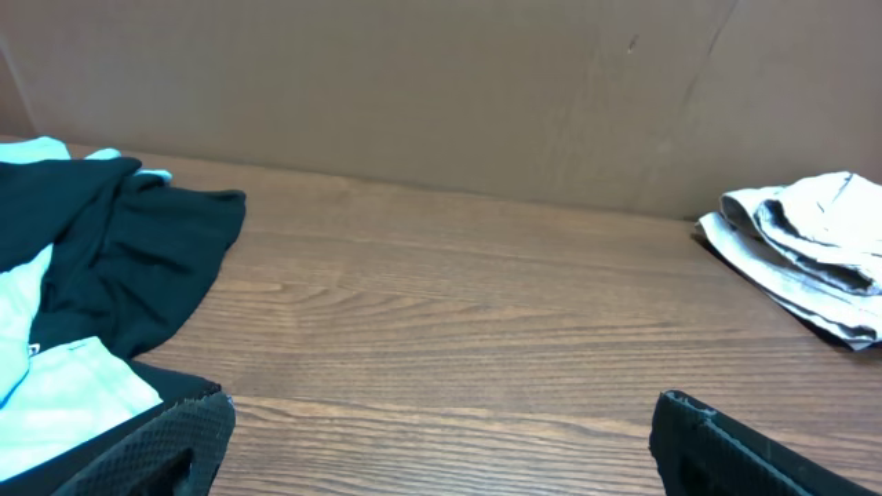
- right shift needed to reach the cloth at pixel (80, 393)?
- no
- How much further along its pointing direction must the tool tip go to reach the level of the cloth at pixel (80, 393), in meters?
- approx. 0.111 m
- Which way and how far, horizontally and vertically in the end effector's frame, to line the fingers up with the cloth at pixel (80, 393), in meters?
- left: 0.197 m and down: 0.105 m
